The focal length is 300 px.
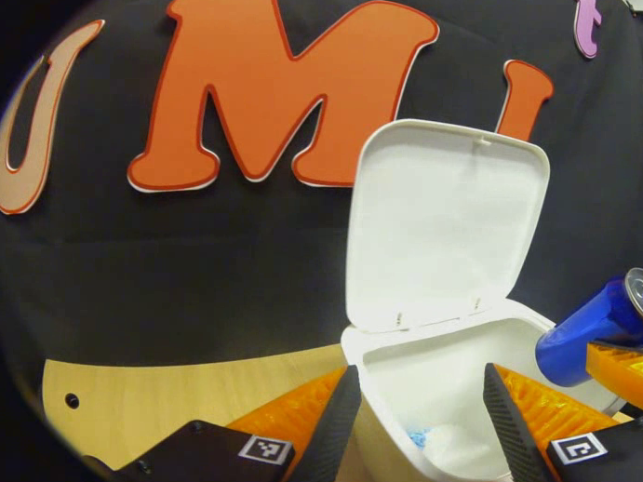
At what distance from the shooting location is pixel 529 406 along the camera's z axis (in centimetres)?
8.2

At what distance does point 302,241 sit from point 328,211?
0.05 meters

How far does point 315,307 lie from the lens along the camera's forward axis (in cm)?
41.2

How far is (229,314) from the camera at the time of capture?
1.206 ft

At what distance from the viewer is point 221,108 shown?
0.28m

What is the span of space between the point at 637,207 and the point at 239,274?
104.1 cm

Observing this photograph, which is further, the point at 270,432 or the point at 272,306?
the point at 272,306

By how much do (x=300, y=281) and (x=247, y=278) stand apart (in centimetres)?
7.0

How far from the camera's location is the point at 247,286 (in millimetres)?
365

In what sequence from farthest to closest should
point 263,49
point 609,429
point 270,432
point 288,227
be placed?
point 288,227 > point 263,49 > point 270,432 > point 609,429

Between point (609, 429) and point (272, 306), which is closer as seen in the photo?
point (609, 429)

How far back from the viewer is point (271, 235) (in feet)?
1.16

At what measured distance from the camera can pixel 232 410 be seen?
379 millimetres

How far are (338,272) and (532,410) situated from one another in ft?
1.09

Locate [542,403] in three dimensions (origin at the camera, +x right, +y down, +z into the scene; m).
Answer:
(0.084, 0.080, 0.080)

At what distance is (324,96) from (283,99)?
1.88 inches

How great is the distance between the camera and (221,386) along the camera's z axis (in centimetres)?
41.5

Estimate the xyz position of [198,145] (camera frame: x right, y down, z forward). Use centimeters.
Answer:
(-14.2, -11.2, 29.2)

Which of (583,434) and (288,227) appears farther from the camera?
(288,227)

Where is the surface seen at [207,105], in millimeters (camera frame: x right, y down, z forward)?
(-137, -159, 279)

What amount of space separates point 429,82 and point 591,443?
0.42 metres

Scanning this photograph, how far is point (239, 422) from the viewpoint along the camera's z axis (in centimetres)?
9.8

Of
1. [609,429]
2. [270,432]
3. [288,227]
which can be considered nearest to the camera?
[609,429]
